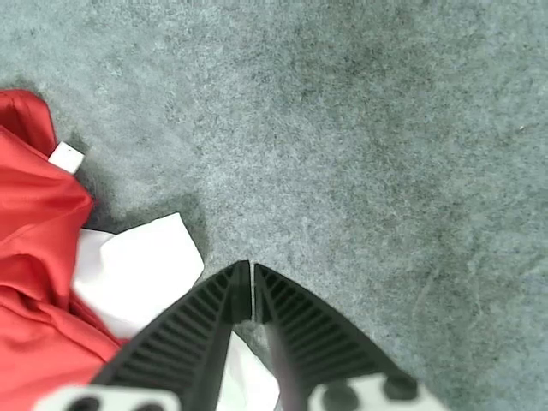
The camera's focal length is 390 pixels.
I'd like the distance from the camera to the surface at (312, 183). I need it in millimetres. Digits only.
230

what depth is the surface at (154, 331) at
I need it in millimetres. Digits only.
95

Need the closer of the surface at (263, 93) and the surface at (260, 295) to the camera.
surface at (260, 295)

Find the distance between the surface at (115, 50) and the camera. I need it in millimetres. Digits only.
225

What's the camera's distance to the surface at (491, 16)? I need it in millimetres. Digits only.
208

How far is the surface at (191, 250) from where the picture was taken? I need it in millimetres. Digits only.
221

